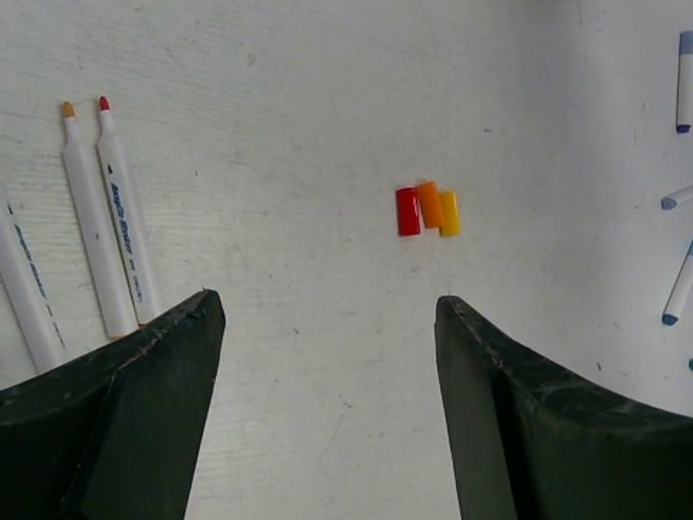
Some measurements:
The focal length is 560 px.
Please compute the straight-line distance between the point at [446, 324] and the point at [260, 424]. Measure in centimeters. Approx. 19.6 cm.
Please compute the straight-line distance between the point at [0, 151] and the point at [648, 176]. Measure in centimeters. Approx. 56.0 cm.
Please compute the straight-line distance between the point at [516, 323] and the point at [541, 246]. Measure in centimeters. Approx. 6.9 cm.
How far is the point at [541, 246] from where the picture was taken, in centimeters? Approx. 44.9 cm.
I'd like the distance from the camera to the point at [446, 324]. Measure in centimeters. Approx. 13.1 cm.
how much deeper in the frame is the point at [516, 323] than the point at [260, 424]
Measure in centimeters. Approx. 12.7 cm.
In terms of distance to the camera, which is greater: the point at [648, 176] or the point at [0, 151]? The point at [648, 176].
How far is the point at [294, 51] from where the picture was taken, in centimeters? Approx. 31.9 cm.
